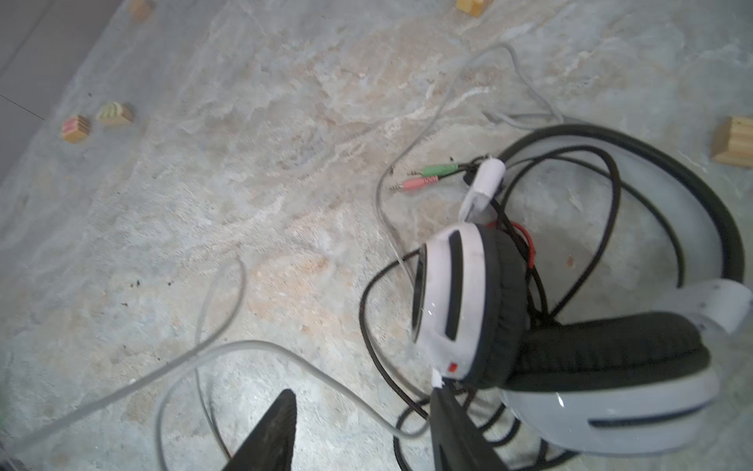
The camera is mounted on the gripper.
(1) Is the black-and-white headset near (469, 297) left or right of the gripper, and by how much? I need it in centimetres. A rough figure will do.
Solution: 6 centimetres to the right
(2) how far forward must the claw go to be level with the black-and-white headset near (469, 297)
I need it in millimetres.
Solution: 53 millimetres
